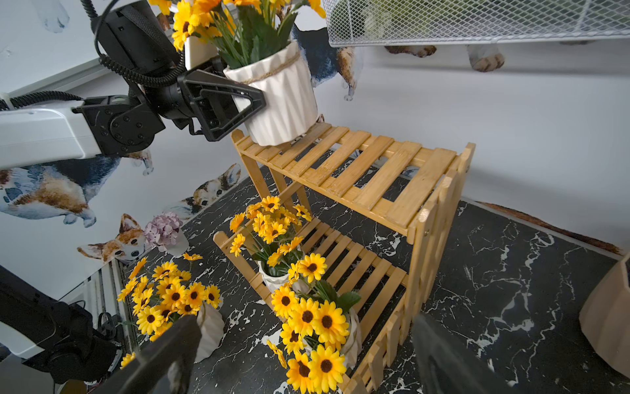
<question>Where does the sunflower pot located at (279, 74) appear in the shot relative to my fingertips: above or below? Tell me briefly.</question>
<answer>The sunflower pot located at (279, 74) appears above the fingertips in the shot.</answer>
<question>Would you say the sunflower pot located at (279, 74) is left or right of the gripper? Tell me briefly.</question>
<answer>The sunflower pot located at (279, 74)? left.</answer>
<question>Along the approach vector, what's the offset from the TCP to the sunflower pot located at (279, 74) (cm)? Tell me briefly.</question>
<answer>18.7 centimeters forward.</answer>
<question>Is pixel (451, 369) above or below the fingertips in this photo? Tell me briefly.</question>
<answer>Pixel (451, 369) appears below the fingertips in the photo.</answer>
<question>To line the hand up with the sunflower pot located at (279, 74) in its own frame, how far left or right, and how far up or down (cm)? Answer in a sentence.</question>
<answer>It's 2.9 centimeters left and 9.4 centimeters up in the gripper's frame.</answer>
